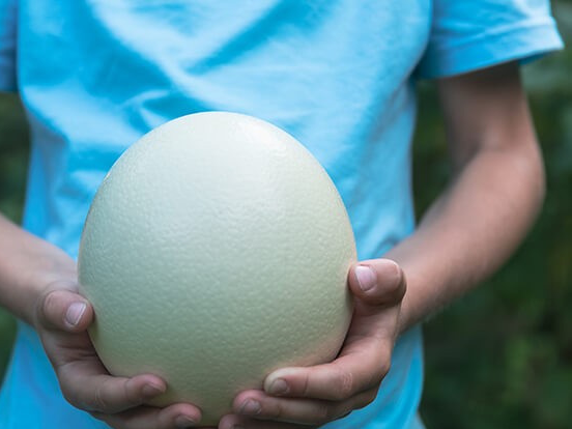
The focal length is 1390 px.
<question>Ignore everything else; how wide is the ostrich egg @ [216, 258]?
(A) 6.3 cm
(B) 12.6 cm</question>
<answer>B</answer>
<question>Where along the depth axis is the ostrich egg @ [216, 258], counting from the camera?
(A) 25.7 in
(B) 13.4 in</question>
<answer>A</answer>
